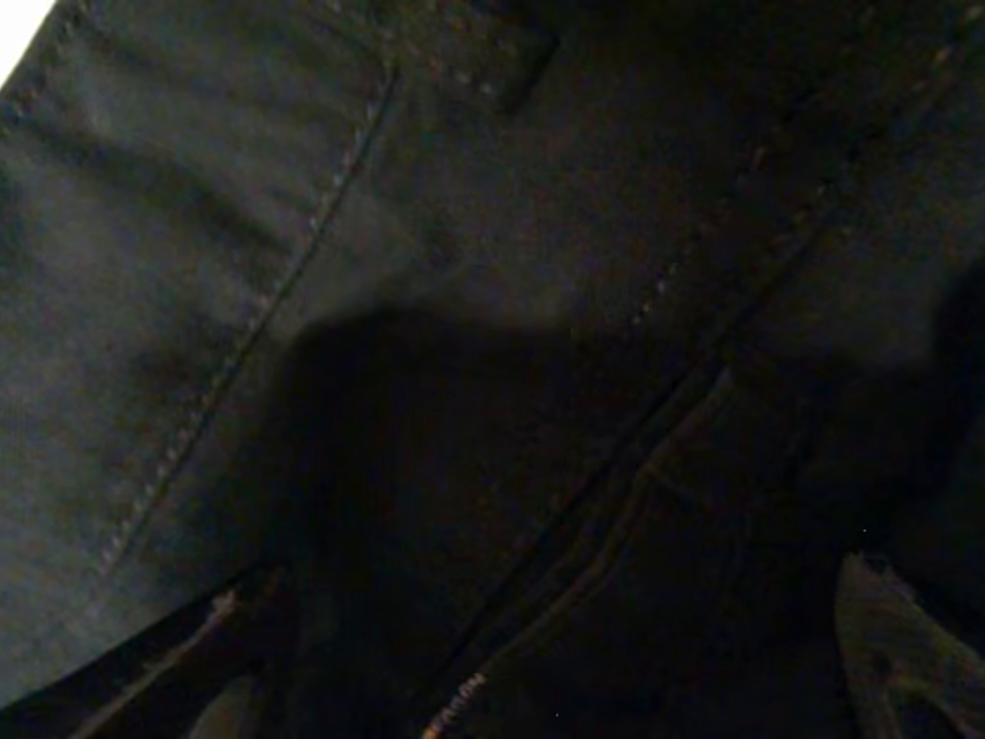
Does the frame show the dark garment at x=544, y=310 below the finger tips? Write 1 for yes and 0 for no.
0
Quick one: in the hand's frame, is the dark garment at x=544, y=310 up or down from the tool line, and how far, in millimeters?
up: 30
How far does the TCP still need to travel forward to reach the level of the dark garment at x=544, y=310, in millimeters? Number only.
41
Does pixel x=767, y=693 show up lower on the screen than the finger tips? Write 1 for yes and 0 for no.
1
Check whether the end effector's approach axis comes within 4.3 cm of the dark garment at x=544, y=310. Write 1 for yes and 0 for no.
1
